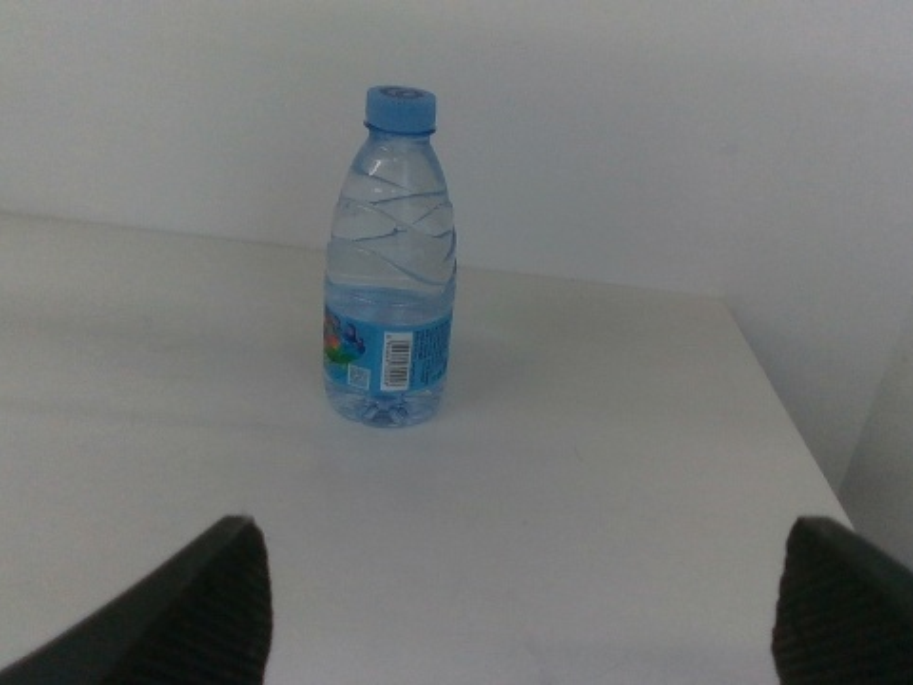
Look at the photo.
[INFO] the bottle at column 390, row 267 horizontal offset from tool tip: 52 mm to the left
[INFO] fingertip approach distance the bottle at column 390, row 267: 303 mm
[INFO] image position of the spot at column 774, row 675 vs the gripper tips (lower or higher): lower
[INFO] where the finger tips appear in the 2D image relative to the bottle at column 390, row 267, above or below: below
